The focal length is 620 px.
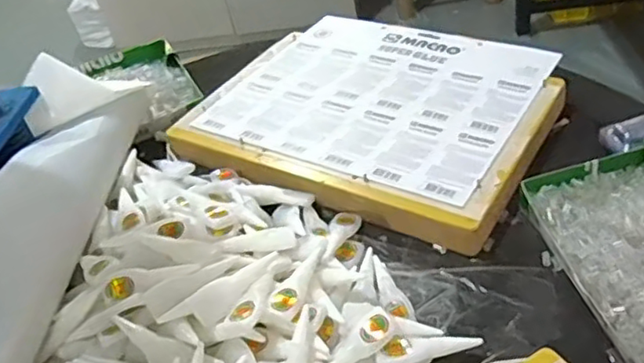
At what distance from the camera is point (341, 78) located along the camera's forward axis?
81.0cm

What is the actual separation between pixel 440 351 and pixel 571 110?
378 mm

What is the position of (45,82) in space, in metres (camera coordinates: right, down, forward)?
(-0.299, -0.109, 0.703)

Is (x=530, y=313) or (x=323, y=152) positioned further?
(x=323, y=152)

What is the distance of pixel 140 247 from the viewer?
0.596 meters

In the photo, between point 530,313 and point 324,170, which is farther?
point 324,170

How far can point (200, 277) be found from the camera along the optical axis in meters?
0.566

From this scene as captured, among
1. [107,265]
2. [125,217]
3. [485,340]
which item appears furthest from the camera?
[125,217]

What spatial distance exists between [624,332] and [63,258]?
0.501 m

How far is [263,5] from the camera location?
255.1 cm

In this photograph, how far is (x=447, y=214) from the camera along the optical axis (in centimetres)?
59.7

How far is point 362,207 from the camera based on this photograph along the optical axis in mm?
648

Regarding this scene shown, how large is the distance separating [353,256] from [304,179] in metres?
0.114

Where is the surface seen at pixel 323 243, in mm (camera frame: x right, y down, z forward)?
(3, 58, 596)

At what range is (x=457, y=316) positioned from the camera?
1.809ft

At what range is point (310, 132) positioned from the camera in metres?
0.727

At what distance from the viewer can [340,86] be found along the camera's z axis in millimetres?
797

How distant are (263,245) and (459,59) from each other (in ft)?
1.226

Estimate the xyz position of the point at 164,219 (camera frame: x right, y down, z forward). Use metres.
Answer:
(-0.160, 0.038, 0.660)

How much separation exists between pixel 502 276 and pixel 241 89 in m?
0.426

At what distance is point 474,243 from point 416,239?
5.8 cm

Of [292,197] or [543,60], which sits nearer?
[292,197]

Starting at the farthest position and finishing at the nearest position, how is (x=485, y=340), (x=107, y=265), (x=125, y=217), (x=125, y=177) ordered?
(x=125, y=177) > (x=125, y=217) > (x=107, y=265) > (x=485, y=340)
